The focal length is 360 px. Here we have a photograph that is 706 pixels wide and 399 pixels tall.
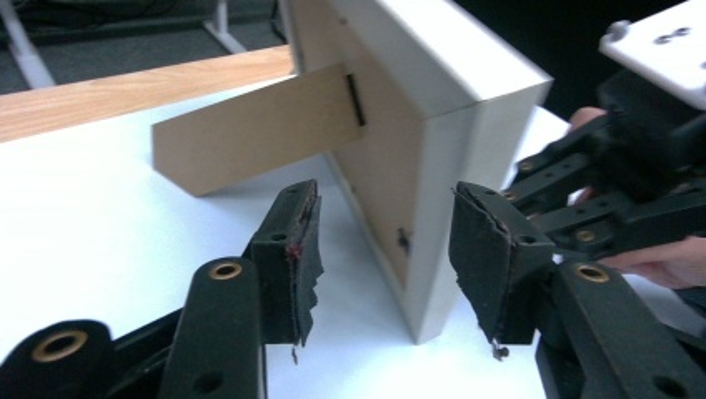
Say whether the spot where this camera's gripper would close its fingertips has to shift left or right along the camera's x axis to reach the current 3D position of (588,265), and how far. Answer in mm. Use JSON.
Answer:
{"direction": "right", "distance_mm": 35}

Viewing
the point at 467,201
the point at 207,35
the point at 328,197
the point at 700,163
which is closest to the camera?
the point at 467,201

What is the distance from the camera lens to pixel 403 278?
0.233m

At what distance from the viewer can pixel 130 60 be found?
4.631ft

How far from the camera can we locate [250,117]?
0.801 feet

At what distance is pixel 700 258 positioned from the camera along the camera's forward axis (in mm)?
183

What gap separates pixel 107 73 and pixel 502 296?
1638 mm

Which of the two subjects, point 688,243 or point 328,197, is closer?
point 688,243

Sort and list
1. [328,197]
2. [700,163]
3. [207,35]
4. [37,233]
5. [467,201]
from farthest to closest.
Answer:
[207,35] > [328,197] > [37,233] > [700,163] > [467,201]

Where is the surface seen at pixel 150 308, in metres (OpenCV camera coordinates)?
(-0.122, 0.067, 0.218)

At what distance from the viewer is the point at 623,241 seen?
0.164 metres

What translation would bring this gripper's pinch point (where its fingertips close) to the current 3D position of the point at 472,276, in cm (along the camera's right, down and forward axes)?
(1.9, 1.3, -2.3)

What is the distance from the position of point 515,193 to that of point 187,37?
5.938 ft

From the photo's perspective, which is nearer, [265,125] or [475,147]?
[475,147]

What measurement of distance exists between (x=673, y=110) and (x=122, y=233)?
30.7 centimetres

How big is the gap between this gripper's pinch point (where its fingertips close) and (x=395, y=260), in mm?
136

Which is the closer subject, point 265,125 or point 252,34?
point 265,125

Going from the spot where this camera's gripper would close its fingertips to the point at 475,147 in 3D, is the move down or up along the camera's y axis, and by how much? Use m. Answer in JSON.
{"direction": "up", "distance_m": 0.024}

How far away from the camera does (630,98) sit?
15.0cm

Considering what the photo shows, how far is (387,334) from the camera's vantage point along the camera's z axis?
0.785 ft

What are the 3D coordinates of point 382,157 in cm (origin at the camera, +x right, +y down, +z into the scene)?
(1.7, -2.4, 20.4)

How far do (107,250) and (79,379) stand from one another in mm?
226

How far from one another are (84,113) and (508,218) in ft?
1.314

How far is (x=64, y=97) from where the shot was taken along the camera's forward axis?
1.155 ft

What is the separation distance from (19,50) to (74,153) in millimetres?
1404

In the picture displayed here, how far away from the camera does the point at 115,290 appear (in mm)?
221

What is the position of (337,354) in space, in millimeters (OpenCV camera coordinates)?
(-9, 97, 223)
